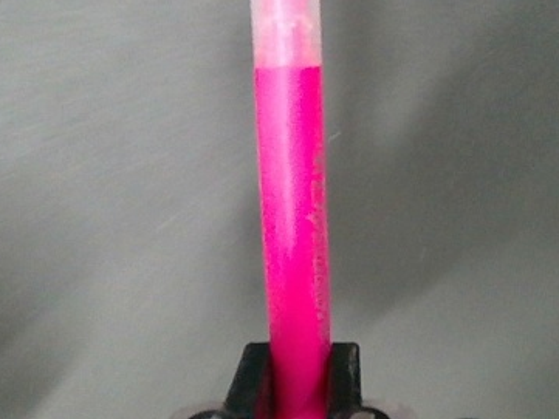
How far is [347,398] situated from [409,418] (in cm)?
10.0

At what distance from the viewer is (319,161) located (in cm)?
13.6

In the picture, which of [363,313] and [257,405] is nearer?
[257,405]

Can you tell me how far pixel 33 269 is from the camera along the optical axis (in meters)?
0.210

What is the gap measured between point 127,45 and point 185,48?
0.056 feet

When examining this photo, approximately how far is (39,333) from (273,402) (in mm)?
104

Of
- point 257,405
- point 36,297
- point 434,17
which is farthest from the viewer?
point 36,297

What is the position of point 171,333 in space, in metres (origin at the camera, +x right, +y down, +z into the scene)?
(-0.037, 0.043, 0.218)

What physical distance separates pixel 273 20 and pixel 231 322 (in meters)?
0.121

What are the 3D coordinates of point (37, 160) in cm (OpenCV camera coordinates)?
(-7.6, -1.6, 19.8)

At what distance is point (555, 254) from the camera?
0.208m

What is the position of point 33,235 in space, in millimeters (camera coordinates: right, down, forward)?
(-80, 8, 206)

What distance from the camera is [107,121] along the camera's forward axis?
19.4 centimetres

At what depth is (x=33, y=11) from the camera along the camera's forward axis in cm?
18.3

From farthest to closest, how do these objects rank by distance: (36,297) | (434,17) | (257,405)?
1. (36,297)
2. (434,17)
3. (257,405)

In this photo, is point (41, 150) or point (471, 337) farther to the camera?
point (471, 337)

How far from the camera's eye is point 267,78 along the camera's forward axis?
0.427 ft

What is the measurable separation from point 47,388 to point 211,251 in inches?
3.11

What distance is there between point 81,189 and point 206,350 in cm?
7.1

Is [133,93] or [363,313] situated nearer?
[133,93]

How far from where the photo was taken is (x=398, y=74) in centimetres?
18.8

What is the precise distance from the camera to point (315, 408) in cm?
14.7

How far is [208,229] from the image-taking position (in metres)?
0.205
